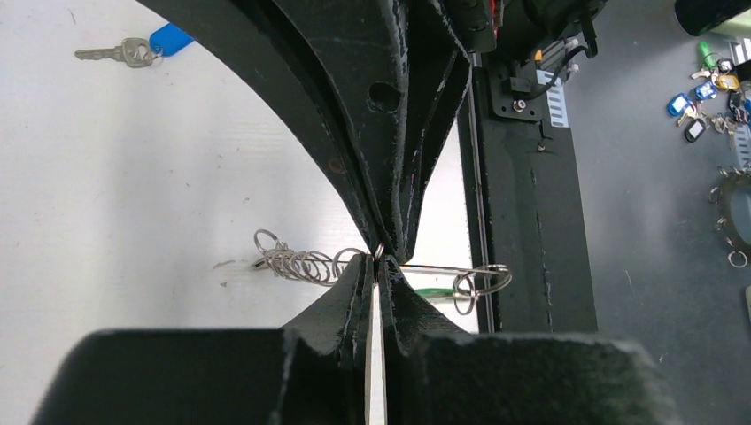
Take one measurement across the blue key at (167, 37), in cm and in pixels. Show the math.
True span ≈ 2.3 cm
Opposite edges: (161, 28), (177, 51)
Apparent span = √((177 − 161)² + (51 − 28)²) = 28 px
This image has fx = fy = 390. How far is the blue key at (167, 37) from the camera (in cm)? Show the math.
Depth = focal length × true span / apparent span = 390 × 2.3 / 28 = 32.0 cm
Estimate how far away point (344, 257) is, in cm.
34.4
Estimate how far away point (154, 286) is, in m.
0.291
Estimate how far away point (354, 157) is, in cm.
11.5
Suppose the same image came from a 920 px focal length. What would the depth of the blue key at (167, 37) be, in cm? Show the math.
Depth = focal length × true span / apparent span = 920 × 2.3 / 28 = 75.6 cm
